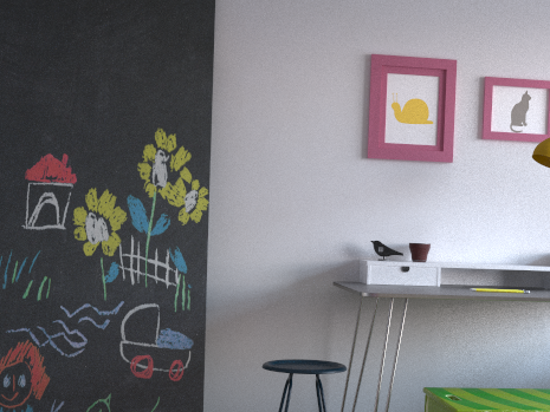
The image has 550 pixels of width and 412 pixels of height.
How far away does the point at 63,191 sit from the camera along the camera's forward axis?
13.9 ft

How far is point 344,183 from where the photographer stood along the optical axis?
4.47 m

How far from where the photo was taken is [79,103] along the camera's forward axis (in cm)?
430

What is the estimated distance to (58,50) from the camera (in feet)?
14.2

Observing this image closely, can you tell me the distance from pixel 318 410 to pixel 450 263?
33.3 inches

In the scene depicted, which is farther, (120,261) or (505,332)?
(505,332)

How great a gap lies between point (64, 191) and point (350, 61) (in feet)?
4.25

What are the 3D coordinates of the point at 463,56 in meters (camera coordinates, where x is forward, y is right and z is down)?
(4.52, 0.81, -0.65)

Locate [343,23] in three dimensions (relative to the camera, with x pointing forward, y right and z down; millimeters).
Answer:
(4484, 293, -772)

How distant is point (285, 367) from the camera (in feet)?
12.9

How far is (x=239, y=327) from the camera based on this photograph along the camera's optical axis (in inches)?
174

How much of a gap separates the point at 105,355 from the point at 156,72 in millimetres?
1156

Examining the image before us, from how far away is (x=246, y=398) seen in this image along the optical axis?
442 centimetres

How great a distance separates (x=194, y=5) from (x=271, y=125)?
0.57 m

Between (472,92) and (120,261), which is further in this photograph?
(472,92)

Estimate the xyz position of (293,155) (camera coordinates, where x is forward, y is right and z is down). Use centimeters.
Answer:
(445, 8, -21)

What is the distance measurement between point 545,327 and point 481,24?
1357 millimetres

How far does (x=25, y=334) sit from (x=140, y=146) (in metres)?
0.87

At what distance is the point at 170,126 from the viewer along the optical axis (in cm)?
432

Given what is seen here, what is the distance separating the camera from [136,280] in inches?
167
